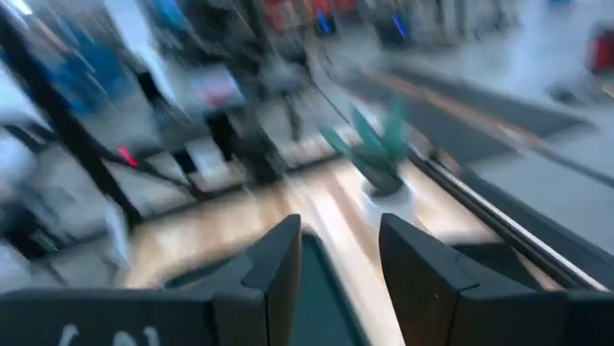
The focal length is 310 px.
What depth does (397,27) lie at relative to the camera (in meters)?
4.035

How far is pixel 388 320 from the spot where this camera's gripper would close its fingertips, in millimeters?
420

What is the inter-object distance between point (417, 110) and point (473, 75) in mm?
883

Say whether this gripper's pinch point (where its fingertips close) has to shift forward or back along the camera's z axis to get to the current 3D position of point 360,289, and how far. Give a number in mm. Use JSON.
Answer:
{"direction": "forward", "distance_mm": 406}

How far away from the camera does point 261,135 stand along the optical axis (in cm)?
78.6

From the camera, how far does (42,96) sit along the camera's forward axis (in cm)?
58.7

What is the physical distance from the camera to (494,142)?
211.4cm

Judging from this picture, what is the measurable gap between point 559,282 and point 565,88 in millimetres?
2803

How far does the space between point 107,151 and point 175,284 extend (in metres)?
0.344

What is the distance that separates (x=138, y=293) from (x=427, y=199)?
2.262 feet

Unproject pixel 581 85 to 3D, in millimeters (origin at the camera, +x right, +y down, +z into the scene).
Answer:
(2212, -733, 2508)

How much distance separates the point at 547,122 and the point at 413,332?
107.49 inches

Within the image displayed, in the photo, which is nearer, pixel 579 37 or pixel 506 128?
pixel 506 128

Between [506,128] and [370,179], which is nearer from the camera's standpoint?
[370,179]

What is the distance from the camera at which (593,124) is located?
2.075 metres

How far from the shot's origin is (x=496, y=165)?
6.267ft

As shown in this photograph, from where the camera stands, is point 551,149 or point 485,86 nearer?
point 551,149

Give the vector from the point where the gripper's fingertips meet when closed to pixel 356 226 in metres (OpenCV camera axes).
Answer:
(0.086, 0.086, 0.532)

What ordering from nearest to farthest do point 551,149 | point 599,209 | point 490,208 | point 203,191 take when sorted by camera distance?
point 490,208, point 203,191, point 599,209, point 551,149

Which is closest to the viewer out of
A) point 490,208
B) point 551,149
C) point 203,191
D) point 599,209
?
point 490,208

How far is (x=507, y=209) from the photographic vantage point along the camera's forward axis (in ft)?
1.913

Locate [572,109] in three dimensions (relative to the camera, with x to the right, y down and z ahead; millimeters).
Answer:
(1940, -489, 2279)

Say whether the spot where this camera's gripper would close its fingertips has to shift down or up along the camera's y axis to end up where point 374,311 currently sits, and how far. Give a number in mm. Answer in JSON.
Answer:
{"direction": "down", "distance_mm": 192}

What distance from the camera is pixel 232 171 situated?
0.893 meters

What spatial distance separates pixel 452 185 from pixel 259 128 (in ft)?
1.537

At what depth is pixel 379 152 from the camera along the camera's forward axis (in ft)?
1.755

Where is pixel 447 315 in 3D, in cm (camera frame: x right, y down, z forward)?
(2.8, 2.9, 6.3)
